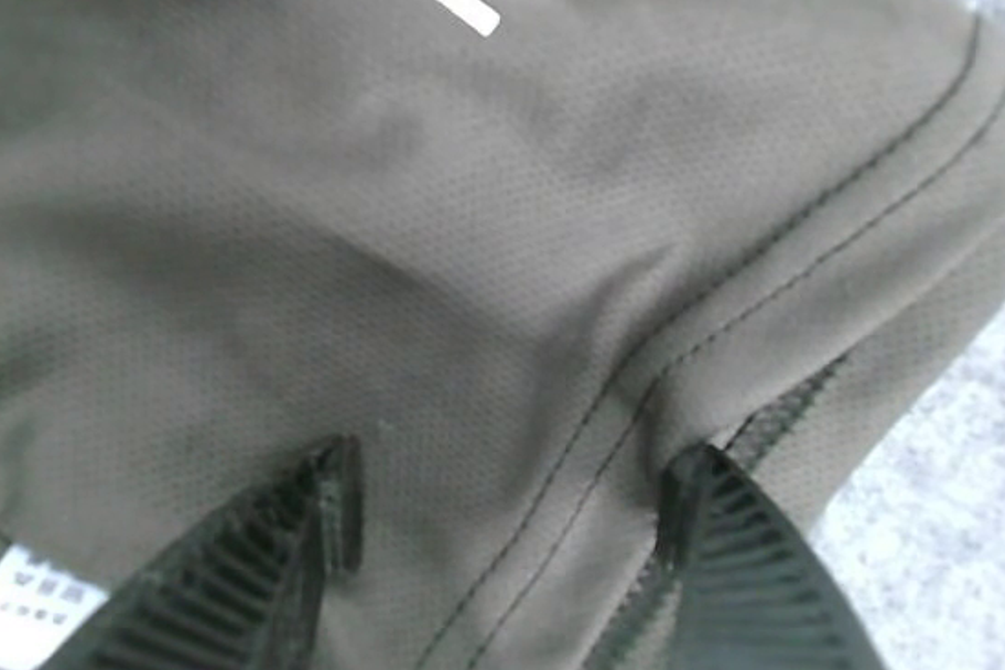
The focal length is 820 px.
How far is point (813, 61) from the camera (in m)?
0.13
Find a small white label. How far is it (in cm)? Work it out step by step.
Position in the image: (28, 614)
Opposite edges: (2, 669), (55, 569)
Apparent size = √((55 - 2)² + (669 - 569)²) = 113 px
Actual size ≈ 1.7 cm
Depth = focal length × actual size / apparent size = 820 × 1.7 / 113 = 12.3 cm
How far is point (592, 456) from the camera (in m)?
0.13
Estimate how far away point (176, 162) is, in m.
0.12
